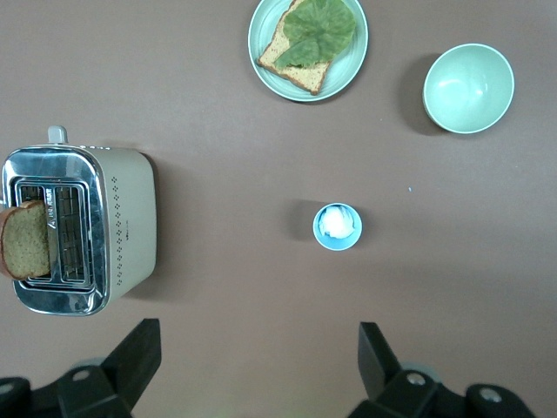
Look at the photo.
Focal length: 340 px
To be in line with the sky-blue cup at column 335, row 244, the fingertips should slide ten centimetres right.
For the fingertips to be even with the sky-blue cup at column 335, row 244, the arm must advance forty-one centimetres.
